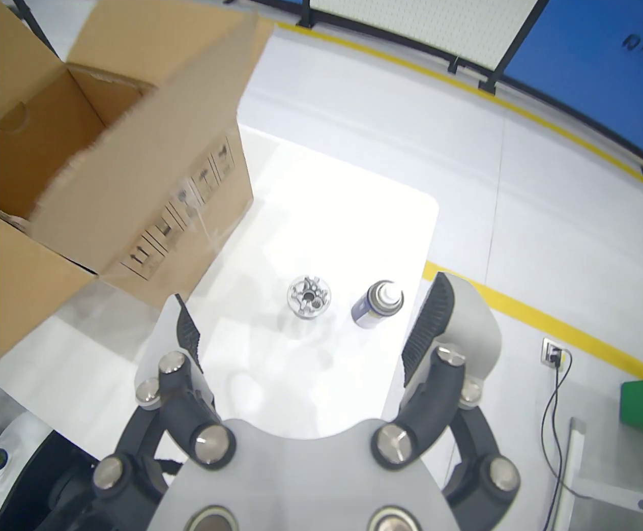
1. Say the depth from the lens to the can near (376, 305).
Approximately 29.3 cm
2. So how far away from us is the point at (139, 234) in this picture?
Approximately 23.1 cm
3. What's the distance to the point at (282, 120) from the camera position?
Approximately 143.2 cm
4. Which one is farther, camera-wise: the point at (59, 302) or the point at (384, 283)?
The point at (384, 283)
